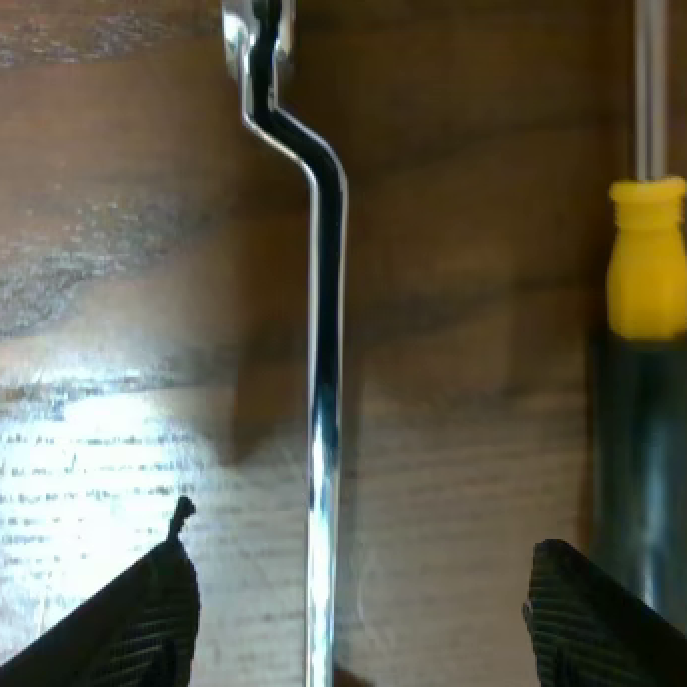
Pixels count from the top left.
Forward distance along the gripper's axis, fingertips to the screwdriver at (652,350)? Reply in plain English.
Answer:
About 1.9 centimeters along the axis.
From the wrist cam's point of view, where is the screwdriver at (652,350) relative to the gripper's aim, horizontally and vertically? Reply in plain English.
Answer:
4.5 centimeters to the right and 3.1 centimeters up, roughly.
